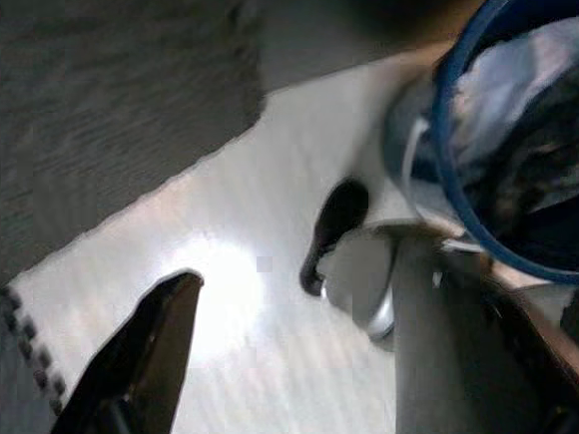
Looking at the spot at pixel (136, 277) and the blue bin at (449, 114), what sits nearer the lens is the blue bin at (449, 114).
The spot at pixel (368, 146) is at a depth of 24.5 inches.
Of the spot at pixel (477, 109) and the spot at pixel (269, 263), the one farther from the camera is the spot at pixel (269, 263).
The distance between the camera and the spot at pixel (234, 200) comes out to 24.3 inches.
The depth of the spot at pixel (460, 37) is 14.1 inches.
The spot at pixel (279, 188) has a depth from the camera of 24.4 inches.
